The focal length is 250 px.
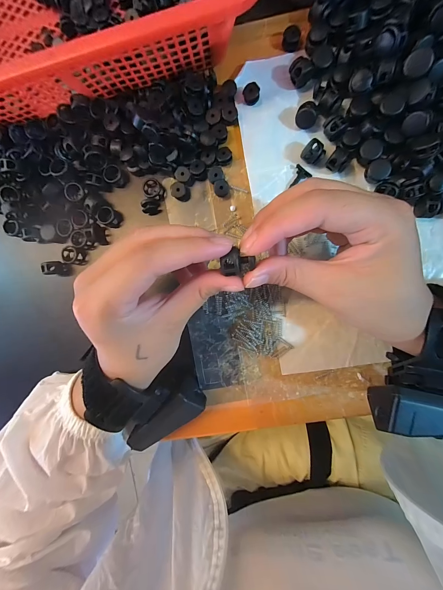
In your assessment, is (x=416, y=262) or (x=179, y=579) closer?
(x=416, y=262)

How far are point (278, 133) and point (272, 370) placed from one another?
0.687 ft

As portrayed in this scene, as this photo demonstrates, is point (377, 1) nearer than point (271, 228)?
No

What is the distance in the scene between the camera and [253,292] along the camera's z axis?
0.218 m

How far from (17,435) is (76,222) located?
184mm

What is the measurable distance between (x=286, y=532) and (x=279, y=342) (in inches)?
6.30

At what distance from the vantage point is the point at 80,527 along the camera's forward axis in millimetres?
229

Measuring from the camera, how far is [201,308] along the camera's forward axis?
23.0 cm

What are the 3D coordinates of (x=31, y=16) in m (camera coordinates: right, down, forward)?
(-0.174, -0.255, 0.227)

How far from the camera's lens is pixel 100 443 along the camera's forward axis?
194 millimetres

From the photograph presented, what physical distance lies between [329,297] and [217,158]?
15.3cm

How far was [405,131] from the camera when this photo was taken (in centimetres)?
18.6

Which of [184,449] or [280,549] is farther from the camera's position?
[184,449]

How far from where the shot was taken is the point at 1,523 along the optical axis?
0.618 ft

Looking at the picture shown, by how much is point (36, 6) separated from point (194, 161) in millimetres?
208

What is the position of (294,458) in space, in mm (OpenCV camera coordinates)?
(93, 207, 314)

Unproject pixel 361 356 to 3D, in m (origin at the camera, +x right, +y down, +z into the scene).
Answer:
(0.123, 0.054, 0.217)

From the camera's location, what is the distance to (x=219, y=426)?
23.9cm

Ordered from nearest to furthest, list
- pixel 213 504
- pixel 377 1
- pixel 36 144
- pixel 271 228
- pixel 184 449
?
1. pixel 271 228
2. pixel 377 1
3. pixel 36 144
4. pixel 213 504
5. pixel 184 449

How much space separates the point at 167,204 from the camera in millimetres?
231

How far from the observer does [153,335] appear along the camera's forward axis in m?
0.155

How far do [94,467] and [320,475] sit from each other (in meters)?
0.268

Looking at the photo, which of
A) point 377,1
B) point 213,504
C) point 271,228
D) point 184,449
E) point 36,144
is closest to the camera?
point 271,228
